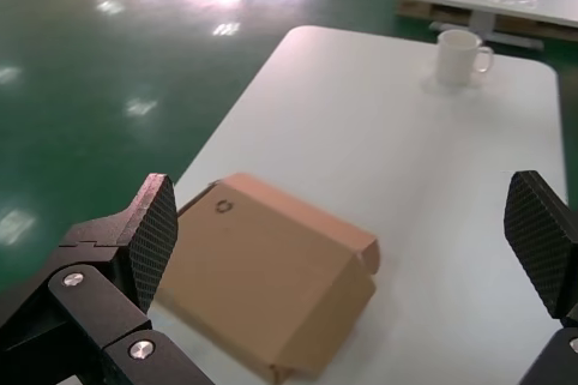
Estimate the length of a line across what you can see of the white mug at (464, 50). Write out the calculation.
True span ≈ 10.1 cm
Edges: (464, 30), (464, 84)
Apparent span = 84 − 30 = 54 px
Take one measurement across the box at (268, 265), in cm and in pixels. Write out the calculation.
True span ≈ 21.4 cm
Edges: (221, 346), (306, 202)
Apparent span = √((306 − 221)² + (346 − 202)²) = 167 px
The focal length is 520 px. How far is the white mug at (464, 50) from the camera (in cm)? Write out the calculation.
Depth = focal length × true span ÷ apparent span = 520 × 10.1 ÷ 54 = 97.3 cm
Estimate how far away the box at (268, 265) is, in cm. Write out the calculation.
Depth = focal length × true span ÷ apparent span = 520 × 21.4 ÷ 167 = 66.6 cm
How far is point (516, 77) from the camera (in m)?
1.02
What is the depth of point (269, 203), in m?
0.71
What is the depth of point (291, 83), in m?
1.03
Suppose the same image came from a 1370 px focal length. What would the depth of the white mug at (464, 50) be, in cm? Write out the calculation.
Depth = focal length × true span ÷ apparent span = 1370 × 10.1 ÷ 54 = 256.2 cm
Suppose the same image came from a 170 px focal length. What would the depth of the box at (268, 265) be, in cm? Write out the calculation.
Depth = focal length × true span ÷ apparent span = 170 × 21.4 ÷ 167 = 21.8 cm
